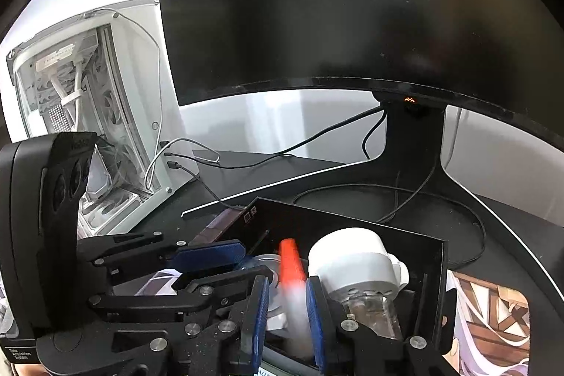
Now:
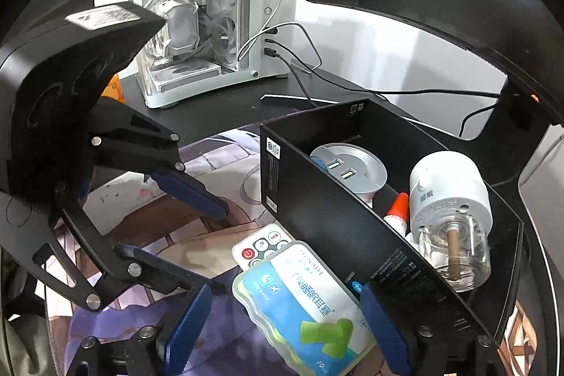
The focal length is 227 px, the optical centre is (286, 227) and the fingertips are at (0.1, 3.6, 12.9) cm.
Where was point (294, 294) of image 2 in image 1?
out of view
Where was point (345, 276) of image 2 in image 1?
[286, 370]
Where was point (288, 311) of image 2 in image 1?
out of view
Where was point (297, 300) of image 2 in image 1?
out of view
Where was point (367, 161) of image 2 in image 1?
[273, 266]
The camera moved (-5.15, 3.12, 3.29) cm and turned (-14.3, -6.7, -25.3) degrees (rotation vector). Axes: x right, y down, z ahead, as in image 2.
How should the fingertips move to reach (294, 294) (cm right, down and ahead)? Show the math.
Match in image 1: out of view, so can't triangulate
Depth: about 11.5 cm
Right of the camera = (x - centre x) * depth / focal length = (294 - 286) * 11.5 / 227 = 0.4 cm
Down from the camera = (y - centre y) * depth / focal length = (294 - 227) * 11.5 / 227 = 3.4 cm
Offset = (right, down, depth) - fingertips = (0.4, 3.4, 11.5) - (0.1, 3.6, 12.9) = (0.3, -0.2, -1.4) cm
Would the fingertips close on that exact spot? yes
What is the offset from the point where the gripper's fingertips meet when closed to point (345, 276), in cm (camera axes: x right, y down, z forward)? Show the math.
Match in image 1: (286, 370)
Lens distortion: too large to triangulate
Depth: about 13.3 cm
Right of the camera: about 3.6 cm
Down from the camera: about 3.0 cm
Offset = (right, down, depth) - fingertips = (3.6, 3.0, 13.3) - (0.1, 3.6, 12.9) = (3.5, -0.6, 0.4) cm
Would the fingertips close on that exact spot? maybe
